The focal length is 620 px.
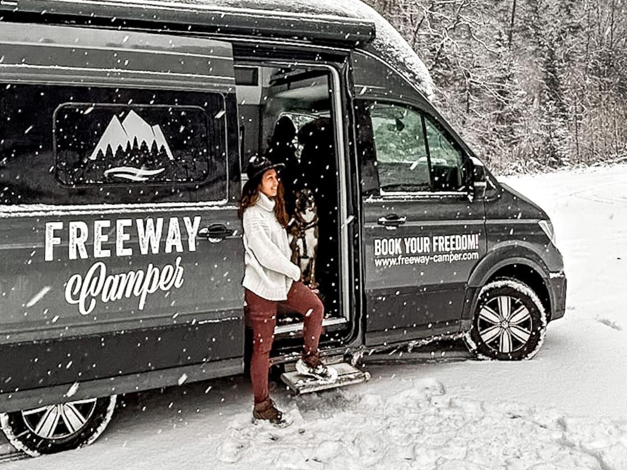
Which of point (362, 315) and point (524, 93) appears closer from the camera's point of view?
point (362, 315)

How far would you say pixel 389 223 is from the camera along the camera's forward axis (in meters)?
4.69

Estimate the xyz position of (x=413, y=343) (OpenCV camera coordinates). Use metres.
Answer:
(0.77, 0.83, 5.03)

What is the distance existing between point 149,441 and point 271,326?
1.03 m

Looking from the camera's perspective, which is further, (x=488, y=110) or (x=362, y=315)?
(x=488, y=110)

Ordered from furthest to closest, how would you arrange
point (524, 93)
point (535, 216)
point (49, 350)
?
1. point (524, 93)
2. point (535, 216)
3. point (49, 350)

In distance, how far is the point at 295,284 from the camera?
14.3ft

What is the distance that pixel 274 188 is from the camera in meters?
4.01

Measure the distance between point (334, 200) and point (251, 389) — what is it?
1.59 m

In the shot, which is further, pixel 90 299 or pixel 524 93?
pixel 524 93

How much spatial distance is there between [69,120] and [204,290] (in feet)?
4.35

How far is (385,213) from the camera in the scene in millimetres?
4680

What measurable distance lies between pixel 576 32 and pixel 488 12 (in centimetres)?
1130

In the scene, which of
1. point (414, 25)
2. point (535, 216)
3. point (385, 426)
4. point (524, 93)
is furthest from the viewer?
point (524, 93)

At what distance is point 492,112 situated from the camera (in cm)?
3016

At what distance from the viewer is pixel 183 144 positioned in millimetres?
3770

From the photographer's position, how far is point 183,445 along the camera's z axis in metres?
3.85

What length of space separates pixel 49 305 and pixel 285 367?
70.7 inches

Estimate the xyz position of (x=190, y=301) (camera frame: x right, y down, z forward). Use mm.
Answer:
(-769, 409, 3856)

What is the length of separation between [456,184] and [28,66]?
11.0 feet

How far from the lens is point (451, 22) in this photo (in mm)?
28786

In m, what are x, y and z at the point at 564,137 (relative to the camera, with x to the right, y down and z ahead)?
(14.00, -5.56, 35.96)

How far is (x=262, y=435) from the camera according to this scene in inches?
156
